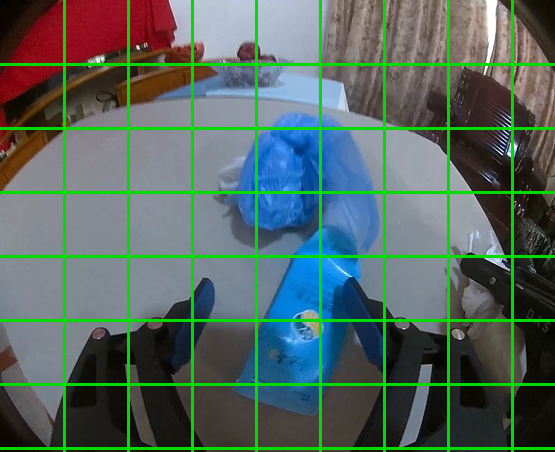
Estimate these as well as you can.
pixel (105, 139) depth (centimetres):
30.3
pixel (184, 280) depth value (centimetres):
12.9
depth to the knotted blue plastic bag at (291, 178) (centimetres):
13.0
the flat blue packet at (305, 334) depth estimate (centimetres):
10.5
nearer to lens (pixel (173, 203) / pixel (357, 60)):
pixel (173, 203)
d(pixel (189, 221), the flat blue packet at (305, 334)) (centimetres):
12.4
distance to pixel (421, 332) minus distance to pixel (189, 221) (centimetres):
-10.1
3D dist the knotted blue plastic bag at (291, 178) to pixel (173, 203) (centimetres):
11.6
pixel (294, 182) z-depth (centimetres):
13.2
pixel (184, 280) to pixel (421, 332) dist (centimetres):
13.6
